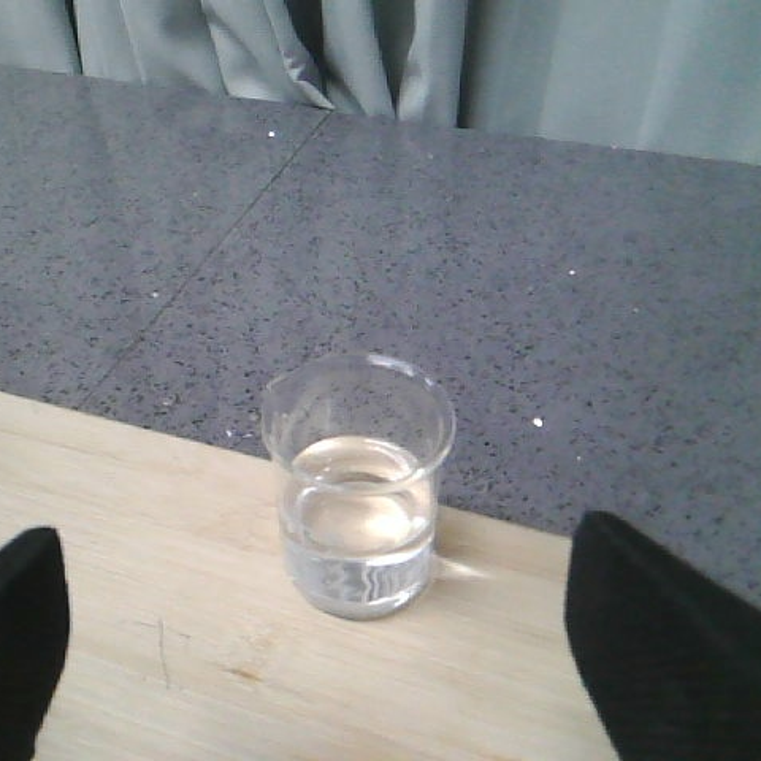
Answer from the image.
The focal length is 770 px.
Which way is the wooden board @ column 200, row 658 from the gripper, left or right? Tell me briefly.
Looks like left.
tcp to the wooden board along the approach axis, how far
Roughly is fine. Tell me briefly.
71 millimeters forward.
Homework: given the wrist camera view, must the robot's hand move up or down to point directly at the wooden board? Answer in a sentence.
The answer is down.
